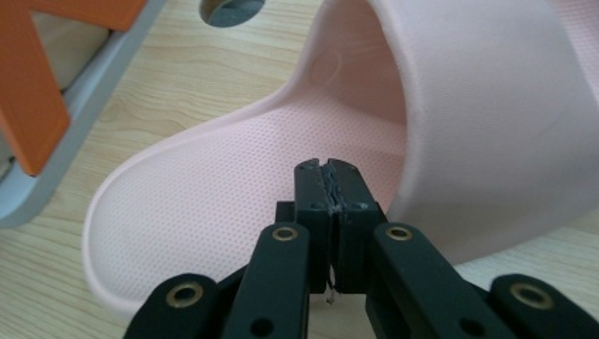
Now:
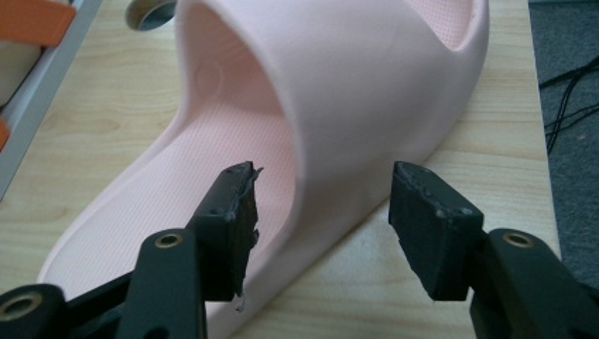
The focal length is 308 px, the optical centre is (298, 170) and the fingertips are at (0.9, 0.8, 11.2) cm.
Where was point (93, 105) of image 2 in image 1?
[160, 102]
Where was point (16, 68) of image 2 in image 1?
[82, 50]
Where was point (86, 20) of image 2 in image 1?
[157, 5]
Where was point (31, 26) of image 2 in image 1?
[101, 7]
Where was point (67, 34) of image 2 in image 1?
[138, 20]
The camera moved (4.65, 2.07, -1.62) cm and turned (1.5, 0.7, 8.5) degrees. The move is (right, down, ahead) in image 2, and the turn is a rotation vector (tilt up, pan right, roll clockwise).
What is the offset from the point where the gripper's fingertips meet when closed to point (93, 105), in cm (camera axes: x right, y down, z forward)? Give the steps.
Match in image 1: (160, 102)
Lens distortion: small
With the camera's turn undone = (160, 102) rotated by (-1.5, -0.7, -8.5) degrees = (148, 131)
Shift in x = 148 - 93 = 55 px
Pixels from centre = 148 - 298 = -150 px
Depth = (focal length * move right - pixels from centre * move ahead) / shift = (308 * 4.65 - (-150) * (-1.62)) / 55 = (1432.2 - 243) / 55 = 1189.2 / 55 = 21.6 cm
Right of the camera = (x - centre x) * depth / focal length = (93 - 298) * 21.6 / 308 = -14.4 cm
Down from the camera = (y - centre y) * depth / focal length = (105 - 170) * 21.6 / 308 = -4.6 cm
From the fingertips = (right, down, depth) - fingertips = (-14.4, -4.6, 21.6) - (0.9, 0.8, 11.2) = (-15.3, -5.4, 10.4) cm
Between the fingers? no
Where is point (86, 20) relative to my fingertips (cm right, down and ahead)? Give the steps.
Match in image 1: (157, 5)
Lens distortion: small
With the camera's turn undone = (157, 5) rotated by (-1.5, -0.7, -8.5) degrees = (132, 37)
Shift in x = 132 - 86 = 46 px
Pixels from centre = 132 - 298 = -166 px
Depth = (focal length * move right - pixels from centre * move ahead) / shift = (308 * 4.65 - (-166) * (-1.62)) / 46 = (1432.2 - 268.92) / 46 = 1163.28 / 46 = 25.3 cm
Right of the camera ~ -17.6 cm
Down from the camera ~ -12.4 cm
From the fingertips = (right, down, depth) - fingertips = (-17.6, -12.4, 25.3) - (0.9, 0.8, 11.2) = (-18.5, -13.2, 14.1) cm
Between the fingers? no
